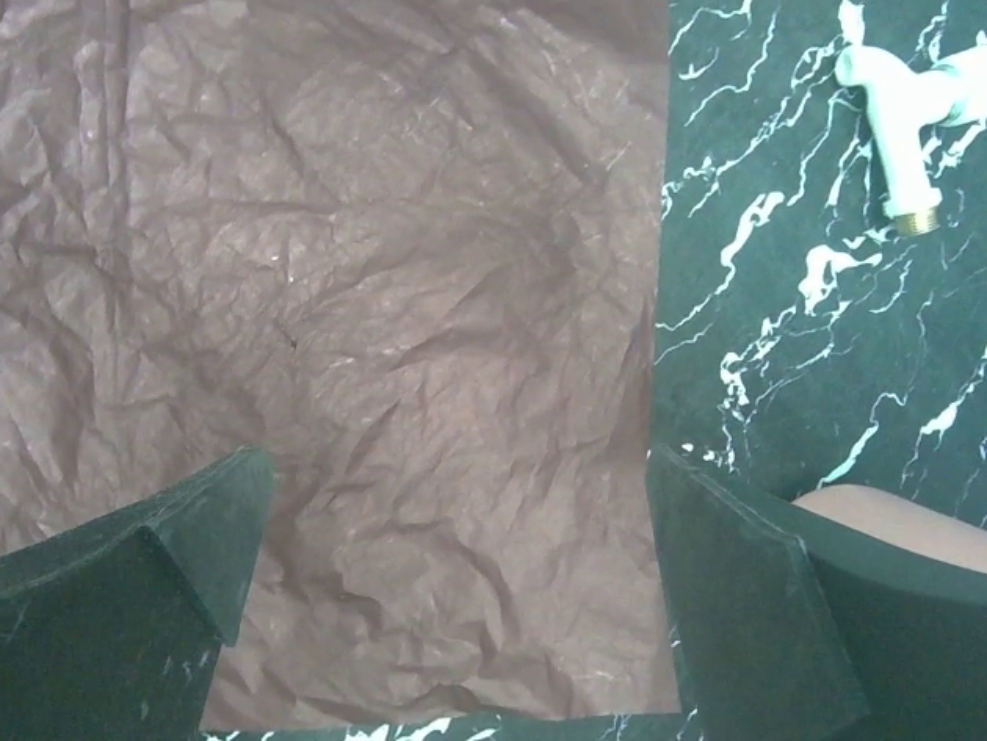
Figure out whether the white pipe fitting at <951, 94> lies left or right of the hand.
Right

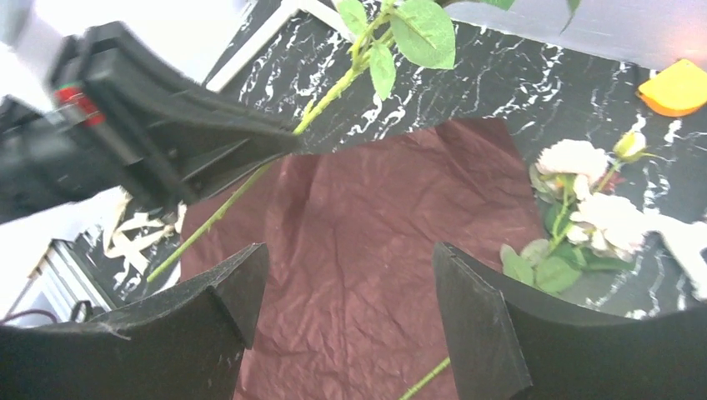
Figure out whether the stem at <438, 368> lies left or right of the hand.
Right

